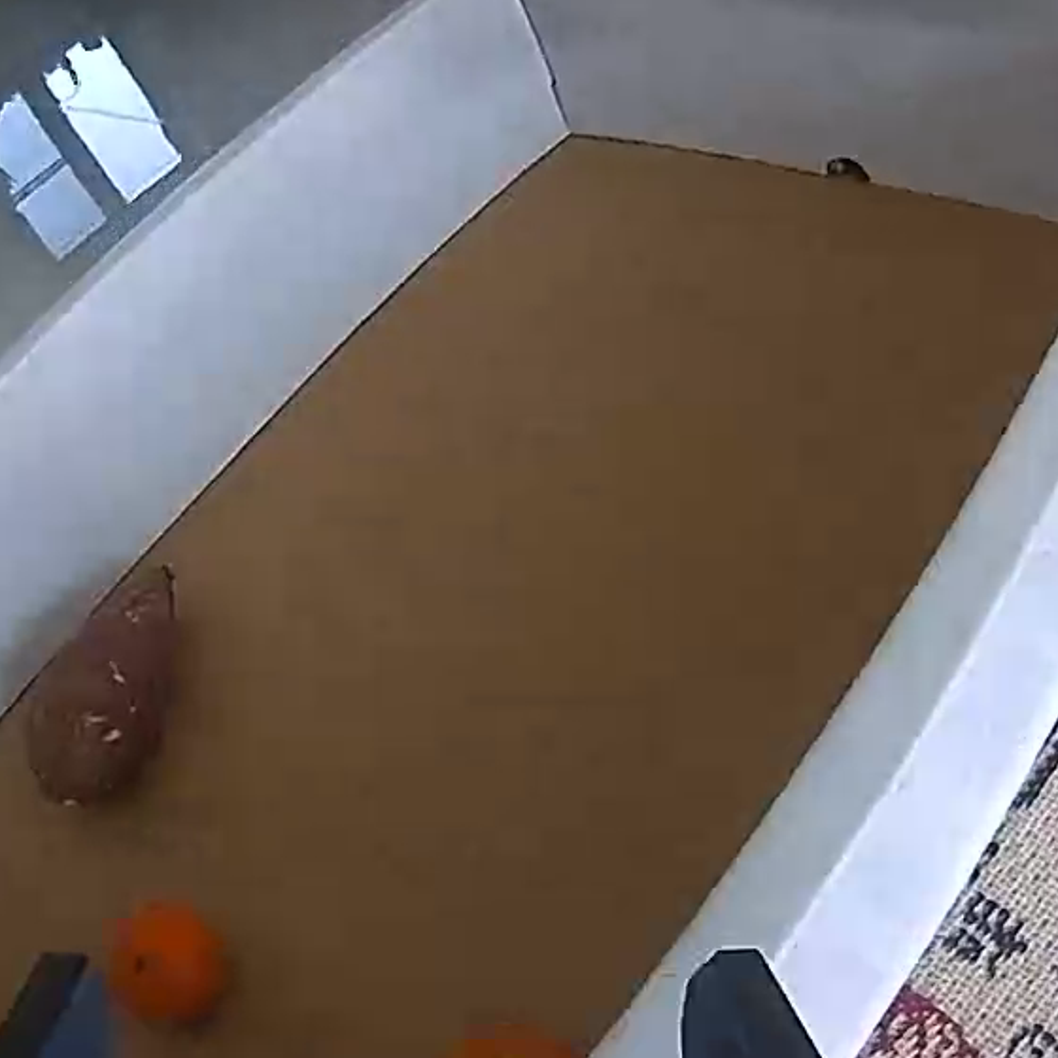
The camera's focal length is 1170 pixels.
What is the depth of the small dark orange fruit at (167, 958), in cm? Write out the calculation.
True size ≈ 3.2 cm
Endpoints: (167, 902), (167, 1023)
Size in pixels = 1023 - 902 = 121 px
Distance from the camera = focal length · true size / size in pixels = 1170 · 3.2 / 121 = 30.9 cm
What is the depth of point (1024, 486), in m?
0.178
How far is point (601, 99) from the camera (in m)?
0.438
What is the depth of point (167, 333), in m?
0.388
